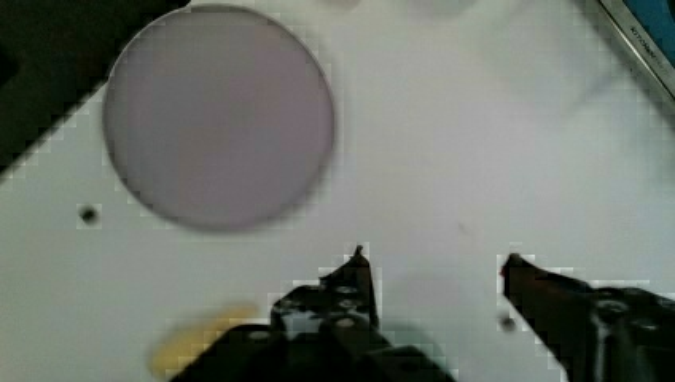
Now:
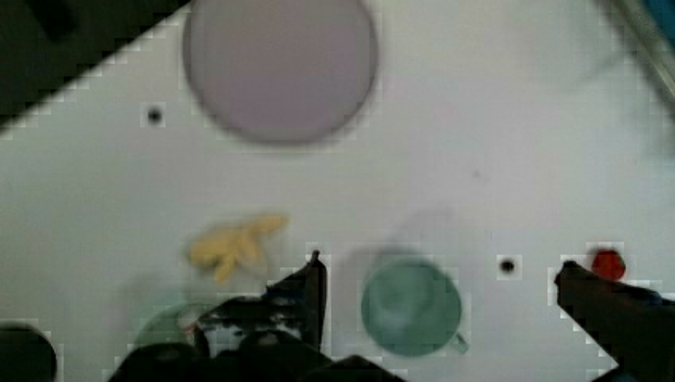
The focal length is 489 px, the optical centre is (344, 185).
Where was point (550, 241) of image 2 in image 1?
[603, 111]
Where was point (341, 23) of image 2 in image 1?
out of view
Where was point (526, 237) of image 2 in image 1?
[576, 112]
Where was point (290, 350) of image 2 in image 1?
on the gripper
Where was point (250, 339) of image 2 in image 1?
on the gripper
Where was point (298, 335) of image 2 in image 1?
on the gripper
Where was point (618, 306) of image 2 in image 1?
on the gripper
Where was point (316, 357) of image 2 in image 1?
on the gripper
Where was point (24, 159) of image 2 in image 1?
out of view
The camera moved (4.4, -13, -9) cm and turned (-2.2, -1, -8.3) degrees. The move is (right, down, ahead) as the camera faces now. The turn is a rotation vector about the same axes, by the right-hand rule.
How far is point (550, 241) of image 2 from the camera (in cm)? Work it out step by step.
Match in image 1: (603, 111)
Lens distortion: small
With the camera's turn undone = (603, 111) rotated by (2.2, 1, 8.3) degrees = (625, 130)
Parallax in y = 130 - 241 = -111 px
Pixels from centre = 130 - 185 = -55 px
Depth = (focal length * move down - pixels from centre * move ahead) / parallax = (489 * (-13) - (-55) * (-9)) / (-111) = (-6357 - 495) / (-111) = -6852 / (-111) = 61.7 cm
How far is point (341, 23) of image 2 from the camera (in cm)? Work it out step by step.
Match in image 1: out of view, so can't triangulate
Estimated depth ≈ 61.9 cm
